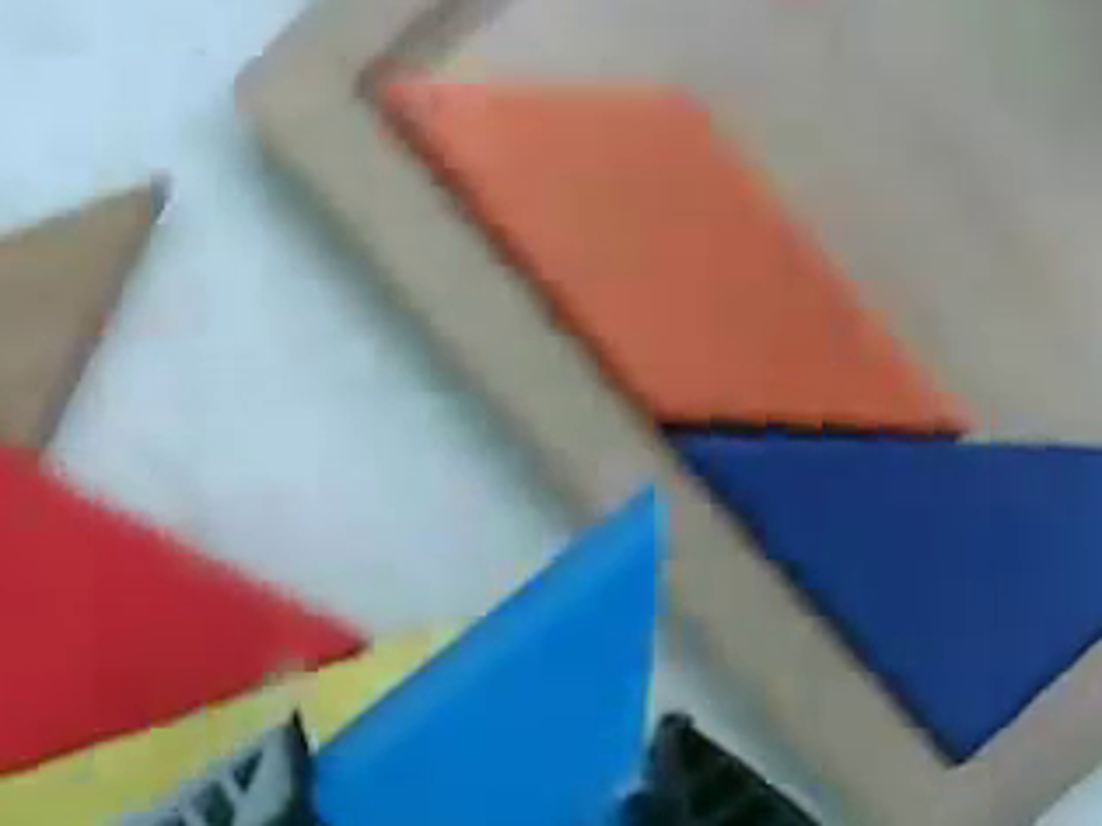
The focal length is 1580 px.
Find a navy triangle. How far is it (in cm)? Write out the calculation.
Location: (977, 561)
Opposite edges: (960, 761), (976, 446)
Apparent size = √((976 − 960)² + (761 − 446)²) = 315 px
Physical size ≈ 3.5 cm
Depth = focal length × physical size / apparent size = 1580 × 3.5 / 315 = 17.6 cm
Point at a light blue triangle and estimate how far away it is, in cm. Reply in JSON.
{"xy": [505, 719], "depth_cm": 11.3}
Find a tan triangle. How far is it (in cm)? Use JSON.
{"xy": [12, 313], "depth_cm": 18.5}
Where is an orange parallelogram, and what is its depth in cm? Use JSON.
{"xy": [662, 260], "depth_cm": 17.8}
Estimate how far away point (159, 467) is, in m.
0.19
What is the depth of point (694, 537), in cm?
17.9
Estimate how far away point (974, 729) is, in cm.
17.5
